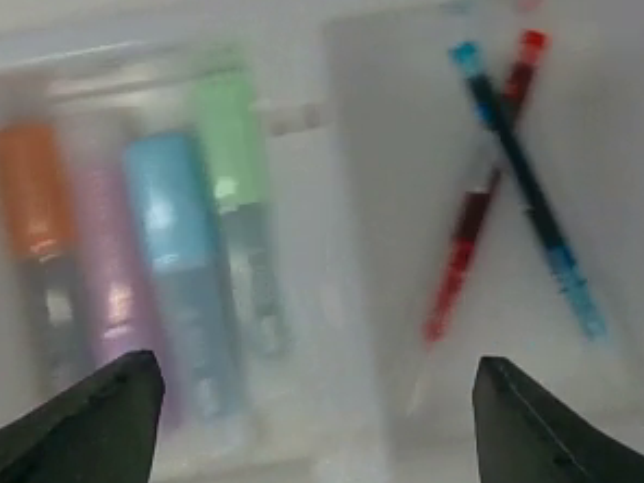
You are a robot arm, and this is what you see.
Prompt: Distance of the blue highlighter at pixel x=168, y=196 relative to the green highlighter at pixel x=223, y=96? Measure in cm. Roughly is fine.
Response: 4cm

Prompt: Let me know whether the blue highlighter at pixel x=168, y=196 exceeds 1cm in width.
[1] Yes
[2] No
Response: 1

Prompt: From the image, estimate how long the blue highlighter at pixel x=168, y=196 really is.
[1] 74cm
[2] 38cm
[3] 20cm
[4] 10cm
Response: 4

